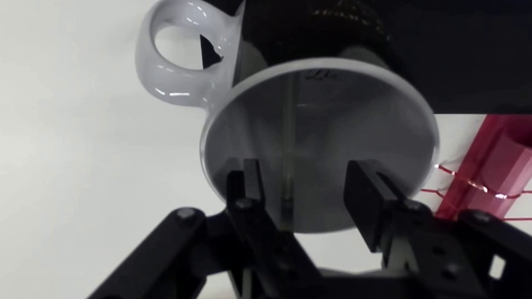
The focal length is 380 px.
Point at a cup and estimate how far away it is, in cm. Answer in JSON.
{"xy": [278, 72], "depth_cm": 12.5}
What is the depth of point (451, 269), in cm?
8.7
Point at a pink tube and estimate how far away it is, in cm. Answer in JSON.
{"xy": [522, 147], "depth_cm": 23.3}
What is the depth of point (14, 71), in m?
0.25
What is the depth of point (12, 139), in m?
0.28
